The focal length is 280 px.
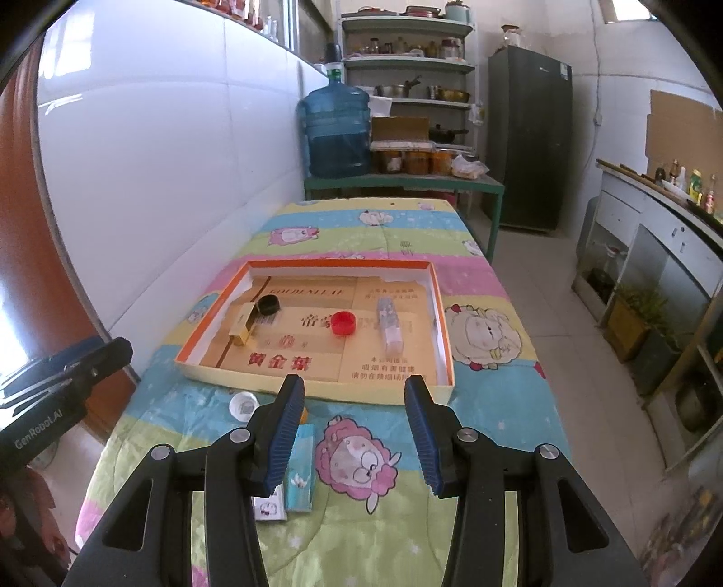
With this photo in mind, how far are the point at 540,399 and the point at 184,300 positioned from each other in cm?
51.3

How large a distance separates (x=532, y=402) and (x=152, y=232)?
0.53 metres

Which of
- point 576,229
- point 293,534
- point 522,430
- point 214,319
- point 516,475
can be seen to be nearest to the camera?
point 516,475

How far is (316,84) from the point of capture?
103.4 cm

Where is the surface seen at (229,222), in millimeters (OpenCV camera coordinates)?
(-264, -181, 521)

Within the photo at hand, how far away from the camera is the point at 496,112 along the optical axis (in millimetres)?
1458

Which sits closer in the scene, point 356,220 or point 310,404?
point 310,404

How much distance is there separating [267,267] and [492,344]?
13.97 inches

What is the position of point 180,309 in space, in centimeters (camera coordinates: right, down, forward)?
(-28.2, 0.1, 38.4)

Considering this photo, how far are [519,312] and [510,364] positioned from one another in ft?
3.43

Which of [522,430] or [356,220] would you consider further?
[356,220]

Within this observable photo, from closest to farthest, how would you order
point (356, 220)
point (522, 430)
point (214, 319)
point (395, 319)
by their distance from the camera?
point (522, 430)
point (395, 319)
point (214, 319)
point (356, 220)

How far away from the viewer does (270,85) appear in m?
0.60

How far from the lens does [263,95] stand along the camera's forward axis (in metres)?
0.57

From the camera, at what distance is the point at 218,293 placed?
42.3 cm

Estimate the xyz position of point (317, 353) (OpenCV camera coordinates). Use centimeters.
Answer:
(-4.4, 5.0, 31.0)

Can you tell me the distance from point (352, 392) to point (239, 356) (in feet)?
0.50

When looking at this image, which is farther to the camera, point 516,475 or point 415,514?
point 415,514

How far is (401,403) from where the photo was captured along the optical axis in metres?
0.25

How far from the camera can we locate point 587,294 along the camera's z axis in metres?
1.10

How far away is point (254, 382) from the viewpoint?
0.26 meters

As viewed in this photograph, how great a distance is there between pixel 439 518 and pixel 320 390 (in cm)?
15.7

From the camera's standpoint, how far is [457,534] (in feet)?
0.14
